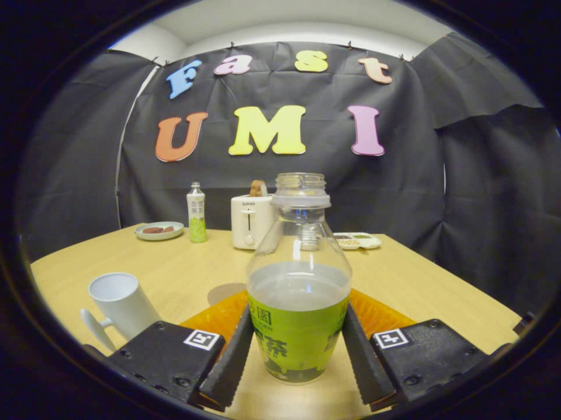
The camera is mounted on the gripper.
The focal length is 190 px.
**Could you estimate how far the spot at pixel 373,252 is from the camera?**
I'd say 47.2 centimetres.

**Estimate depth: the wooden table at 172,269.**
It's about 36.3 centimetres away.

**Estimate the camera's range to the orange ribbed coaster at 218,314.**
Around 9.3 centimetres.

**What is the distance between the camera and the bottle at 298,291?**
8.0 centimetres, roughly.

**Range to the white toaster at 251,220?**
About 49.3 centimetres.

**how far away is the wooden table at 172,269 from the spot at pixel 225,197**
Somewhere around 48.6 centimetres.

